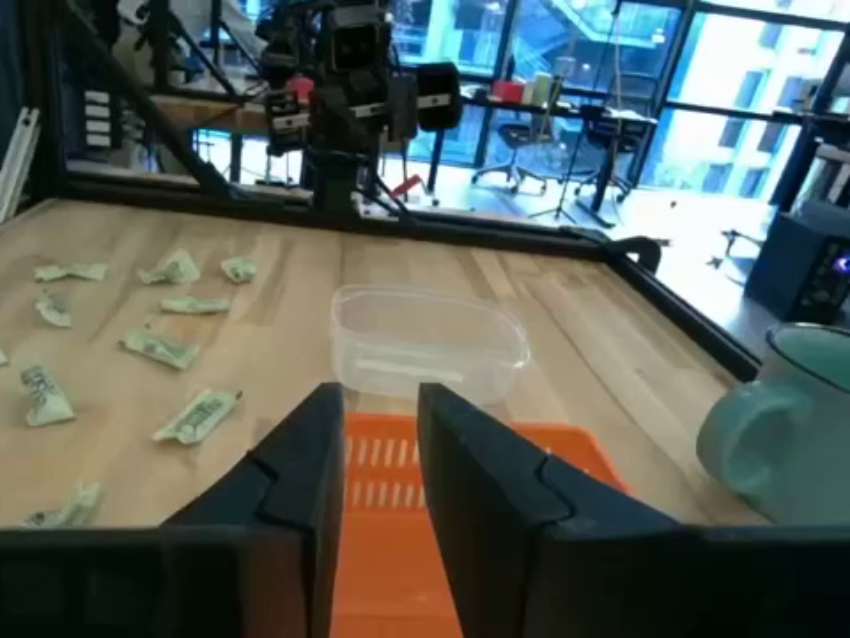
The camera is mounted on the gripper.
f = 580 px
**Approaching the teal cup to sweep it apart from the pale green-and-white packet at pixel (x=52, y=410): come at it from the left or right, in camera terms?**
Left

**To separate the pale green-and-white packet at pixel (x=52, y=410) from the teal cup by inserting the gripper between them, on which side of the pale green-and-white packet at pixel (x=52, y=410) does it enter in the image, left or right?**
Right

